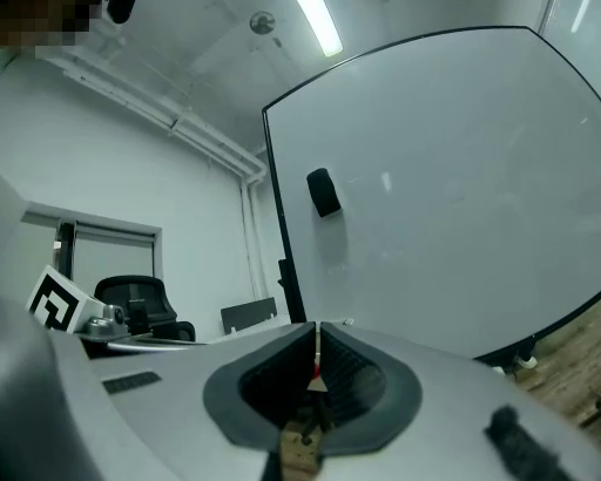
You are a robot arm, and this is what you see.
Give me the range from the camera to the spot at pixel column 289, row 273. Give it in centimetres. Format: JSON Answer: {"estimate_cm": 43.2}
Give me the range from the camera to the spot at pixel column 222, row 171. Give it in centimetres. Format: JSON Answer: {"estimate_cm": 232.3}
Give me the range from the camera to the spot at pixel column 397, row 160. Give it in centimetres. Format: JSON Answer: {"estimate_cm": 32.7}
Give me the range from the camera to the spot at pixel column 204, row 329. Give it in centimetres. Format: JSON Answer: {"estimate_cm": 149.0}
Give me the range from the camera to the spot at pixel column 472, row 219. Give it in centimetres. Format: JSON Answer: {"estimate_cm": 24.4}
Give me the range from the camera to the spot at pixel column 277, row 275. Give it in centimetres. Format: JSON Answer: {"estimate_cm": 238.2}
